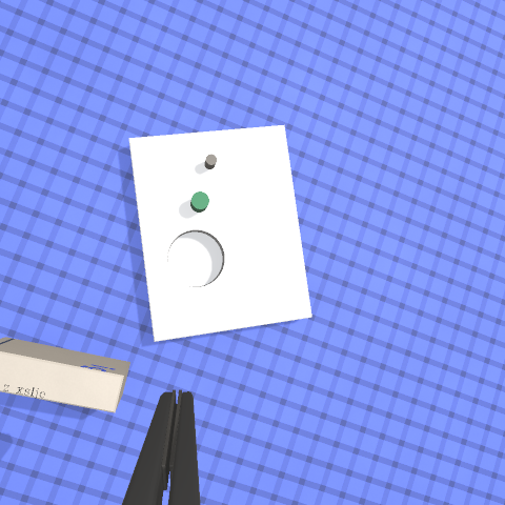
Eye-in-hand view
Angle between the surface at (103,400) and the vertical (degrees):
90°
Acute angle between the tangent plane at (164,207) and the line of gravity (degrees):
90°
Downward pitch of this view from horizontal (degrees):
78°
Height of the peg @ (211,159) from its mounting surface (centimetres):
1 cm
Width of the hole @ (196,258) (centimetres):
3 cm
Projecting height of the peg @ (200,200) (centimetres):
1 cm
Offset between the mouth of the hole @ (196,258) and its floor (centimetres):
1 cm
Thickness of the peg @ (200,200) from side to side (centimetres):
1 cm
